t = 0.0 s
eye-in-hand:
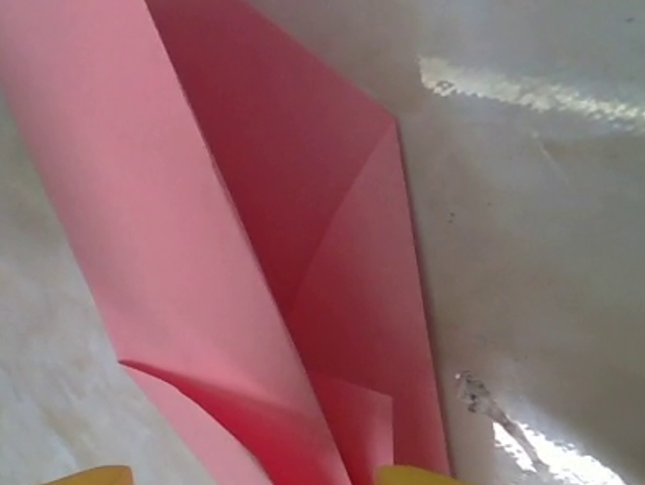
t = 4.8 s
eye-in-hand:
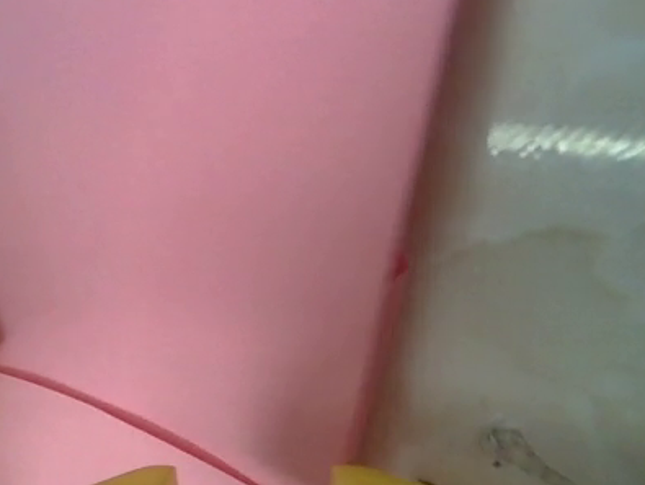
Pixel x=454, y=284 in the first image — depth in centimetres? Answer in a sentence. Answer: I'd say 11.5 cm.
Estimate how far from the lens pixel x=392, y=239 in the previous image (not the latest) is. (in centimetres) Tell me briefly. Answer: 11.9 cm, roughly.
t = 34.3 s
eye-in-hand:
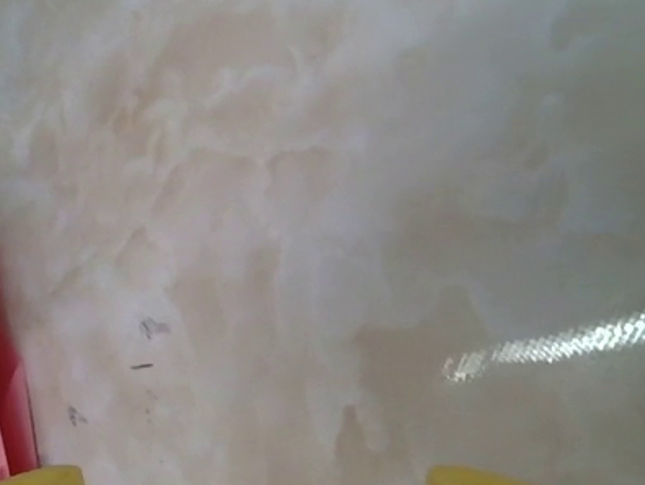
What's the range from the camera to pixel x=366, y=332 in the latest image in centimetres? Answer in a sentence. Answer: Its depth is about 14.4 cm.
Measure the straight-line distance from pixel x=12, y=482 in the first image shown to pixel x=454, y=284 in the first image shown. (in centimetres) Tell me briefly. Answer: About 19.1 cm.
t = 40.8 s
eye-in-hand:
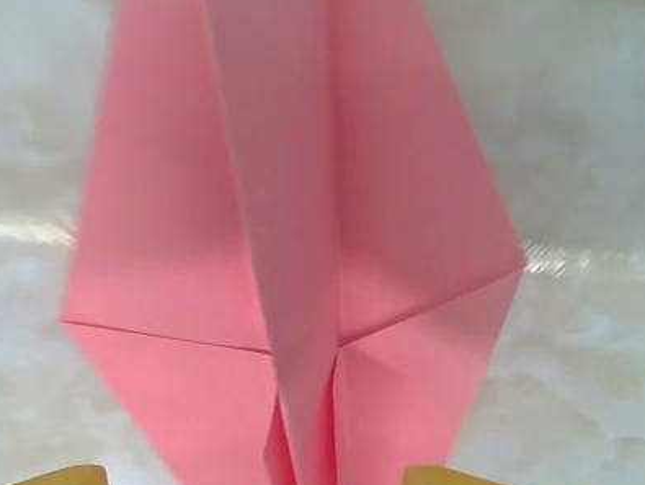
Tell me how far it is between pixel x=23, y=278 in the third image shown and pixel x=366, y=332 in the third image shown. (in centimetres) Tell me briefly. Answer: 14.8 cm
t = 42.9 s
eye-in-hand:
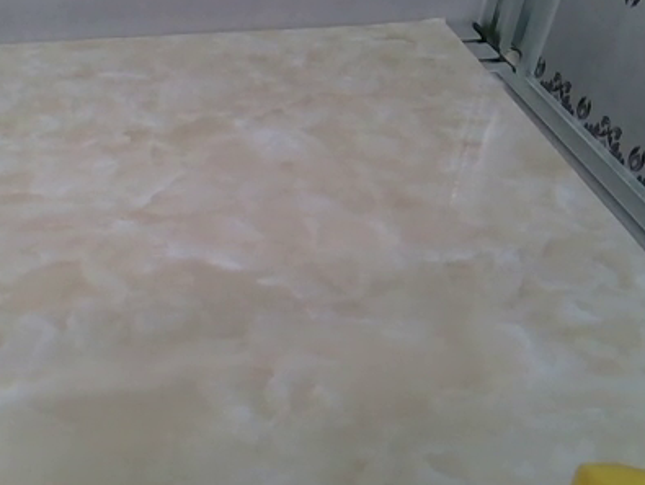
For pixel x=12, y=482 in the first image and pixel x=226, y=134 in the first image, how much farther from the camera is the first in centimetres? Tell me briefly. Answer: Roughly 8.7 cm.
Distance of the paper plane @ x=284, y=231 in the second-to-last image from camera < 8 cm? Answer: no
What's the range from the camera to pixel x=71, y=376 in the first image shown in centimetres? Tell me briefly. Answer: About 18.9 cm.
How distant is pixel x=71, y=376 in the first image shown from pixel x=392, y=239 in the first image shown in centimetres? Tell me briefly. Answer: Straight line: 12.1 cm.
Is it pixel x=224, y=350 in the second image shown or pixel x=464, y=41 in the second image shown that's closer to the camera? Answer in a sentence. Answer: Pretty sure it's pixel x=464, y=41 in the second image shown.
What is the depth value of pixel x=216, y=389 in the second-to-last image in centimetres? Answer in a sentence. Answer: I'd estimate 17.4 cm.
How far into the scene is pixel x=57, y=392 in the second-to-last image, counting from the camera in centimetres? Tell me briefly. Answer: Roughly 17.3 cm.
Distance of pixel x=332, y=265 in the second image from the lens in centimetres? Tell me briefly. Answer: Around 9.3 cm.
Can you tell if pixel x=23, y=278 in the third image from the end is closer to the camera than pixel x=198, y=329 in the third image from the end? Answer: no
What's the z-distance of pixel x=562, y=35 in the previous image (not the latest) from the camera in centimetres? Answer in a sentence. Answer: That's 17.1 cm.
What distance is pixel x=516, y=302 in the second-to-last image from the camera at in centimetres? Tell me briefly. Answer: Roughly 17.4 cm.
